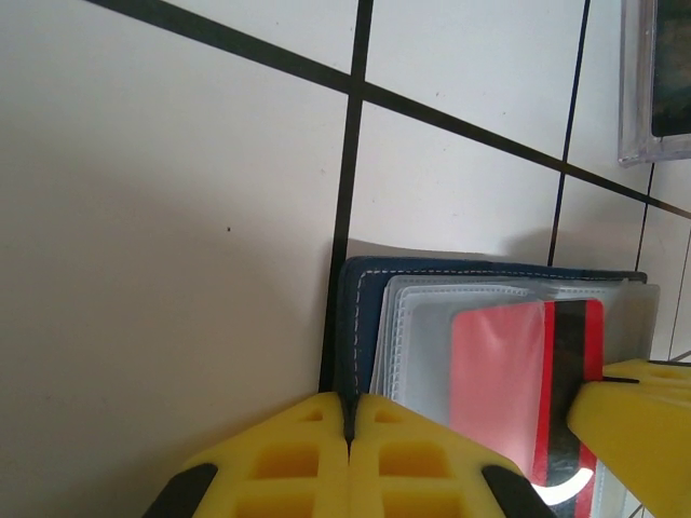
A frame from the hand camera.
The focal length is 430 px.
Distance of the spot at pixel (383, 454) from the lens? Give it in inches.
2.7in
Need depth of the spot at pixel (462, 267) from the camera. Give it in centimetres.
11.4cm
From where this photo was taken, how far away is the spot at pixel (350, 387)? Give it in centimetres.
9.1cm
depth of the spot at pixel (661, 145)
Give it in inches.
7.0in
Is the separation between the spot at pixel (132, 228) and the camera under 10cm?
yes
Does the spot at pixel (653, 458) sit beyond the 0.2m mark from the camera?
no
